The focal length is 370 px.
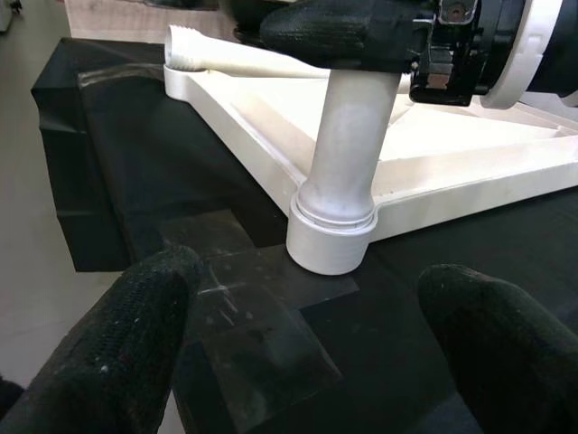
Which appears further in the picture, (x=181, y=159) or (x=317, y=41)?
(x=181, y=159)

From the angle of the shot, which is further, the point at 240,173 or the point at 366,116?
the point at 240,173

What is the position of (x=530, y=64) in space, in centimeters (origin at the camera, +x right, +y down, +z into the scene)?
(8.6, -5.5, 13.2)

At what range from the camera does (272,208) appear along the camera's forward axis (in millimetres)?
273

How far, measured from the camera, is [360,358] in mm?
179

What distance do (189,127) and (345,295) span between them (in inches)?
9.64

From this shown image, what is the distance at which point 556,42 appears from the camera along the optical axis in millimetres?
128

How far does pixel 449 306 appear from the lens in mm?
88

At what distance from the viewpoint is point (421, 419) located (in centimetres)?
15.7

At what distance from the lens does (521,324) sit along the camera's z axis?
69 millimetres

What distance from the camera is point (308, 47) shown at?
0.146m

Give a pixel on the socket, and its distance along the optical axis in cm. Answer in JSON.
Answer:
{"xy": [331, 237], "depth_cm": 20.6}

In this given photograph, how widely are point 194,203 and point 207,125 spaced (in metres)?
0.145

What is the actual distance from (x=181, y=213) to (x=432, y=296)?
7.58 inches

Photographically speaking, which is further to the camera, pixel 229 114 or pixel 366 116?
pixel 229 114

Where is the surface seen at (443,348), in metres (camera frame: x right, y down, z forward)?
(0.038, 0.033, 0.091)

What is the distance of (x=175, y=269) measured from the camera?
83mm

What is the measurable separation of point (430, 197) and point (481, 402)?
0.638 ft
